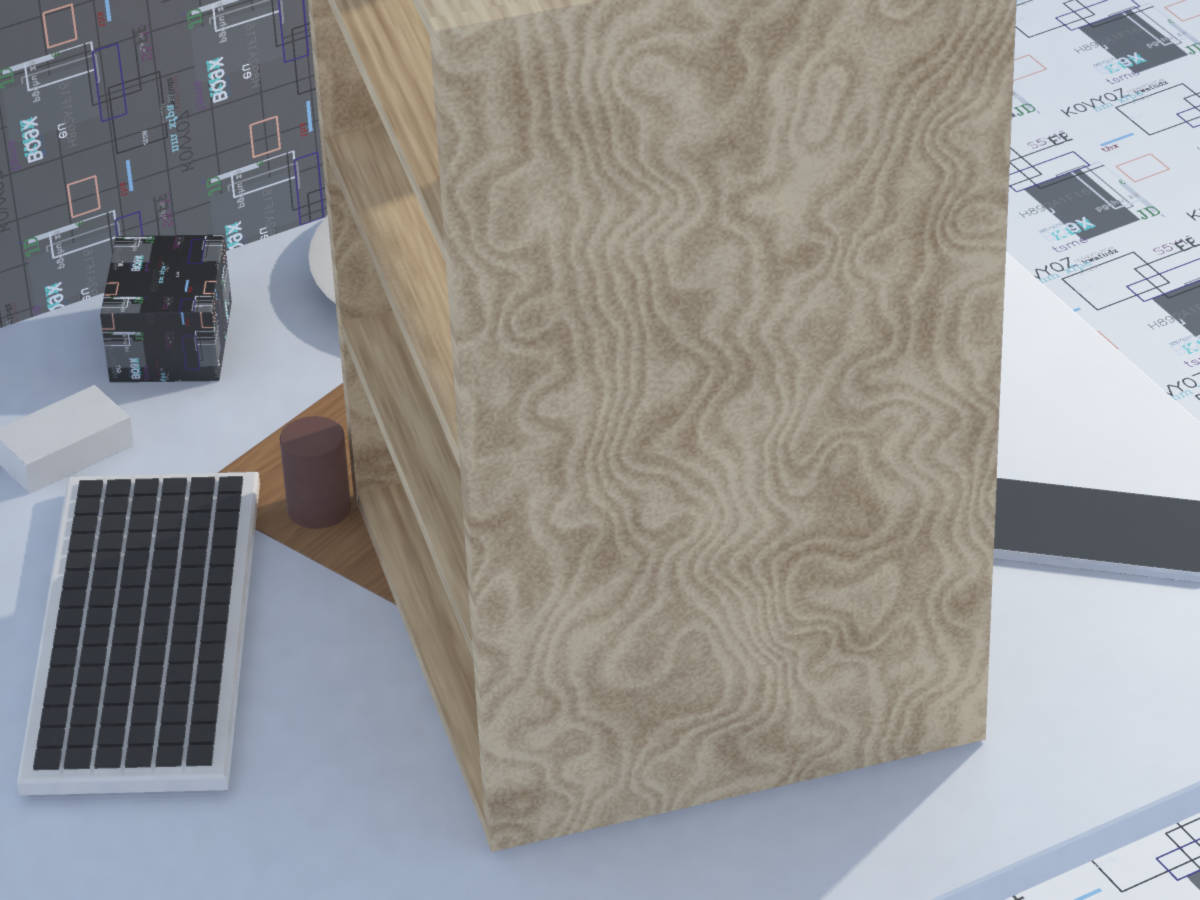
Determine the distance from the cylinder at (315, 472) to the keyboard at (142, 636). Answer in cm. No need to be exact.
~17 cm
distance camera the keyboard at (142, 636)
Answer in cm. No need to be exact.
~249 cm
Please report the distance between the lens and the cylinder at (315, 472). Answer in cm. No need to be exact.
~256 cm
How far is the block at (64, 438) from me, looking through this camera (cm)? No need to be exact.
~264 cm
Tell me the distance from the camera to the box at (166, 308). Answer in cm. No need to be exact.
~269 cm
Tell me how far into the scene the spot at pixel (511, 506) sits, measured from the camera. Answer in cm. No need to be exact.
~219 cm
